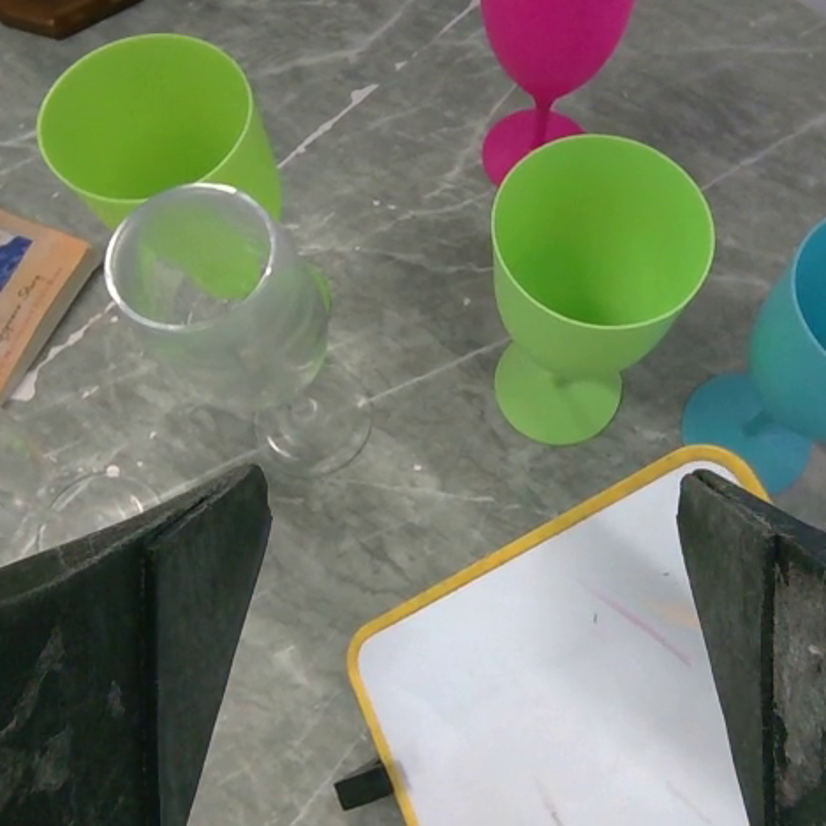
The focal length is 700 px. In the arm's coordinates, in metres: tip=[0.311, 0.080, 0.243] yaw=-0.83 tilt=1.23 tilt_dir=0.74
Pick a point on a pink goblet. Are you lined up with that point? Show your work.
Pink goblet: at (553, 32)
Going straight down, the gripper lands at: (487, 562)
Error right in the picture ~ 0.029 m
Error up in the picture ~ 0.241 m
Picture right, in the arm's axes = (cos(yaw), sin(yaw)) = (cos(-0.83), sin(-0.83)) = (0.675, -0.738)
Picture up, in the arm's axes = (-sin(yaw), cos(yaw)) = (0.738, 0.675)
Move = error right * picture right + error up * picture up = 0.029 * (0.675, -0.738) + 0.241 * (0.738, 0.675) = (0.197, 0.141) m
Goal = tip + move = (0.311, 0.080) + (0.197, 0.141) = (0.508, 0.221) m
Length of the move = sqrt(0.197**2 + 0.141**2) = 0.242 m
Lined up (within 0.02 m)? 0.242 >= 0.02, so no
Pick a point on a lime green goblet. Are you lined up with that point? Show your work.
Lime green goblet: at (601, 226)
Going straight down, the gripper lands at: (487, 562)
Error right in the picture ~ 0.048 m
Error up in the picture ~ 0.140 m
Picture right, in the arm's axes = (cos(yaw), sin(yaw)) = (cos(-0.83), sin(-0.83)) = (0.675, -0.738)
Picture up, in the arm's axes = (-sin(yaw), cos(yaw)) = (0.738, 0.675)
Move = error right * picture right + error up * picture up = 0.048 * (0.675, -0.738) + 0.140 * (0.738, 0.675) = (0.136, 0.059) m
Goal = tip + move = (0.311, 0.080) + (0.136, 0.059) = (0.447, 0.139) m
Length of the move = sqrt(0.136**2 + 0.059**2) = 0.148 m
Lined up (within 0.02 m)? 0.148 >= 0.02, so no
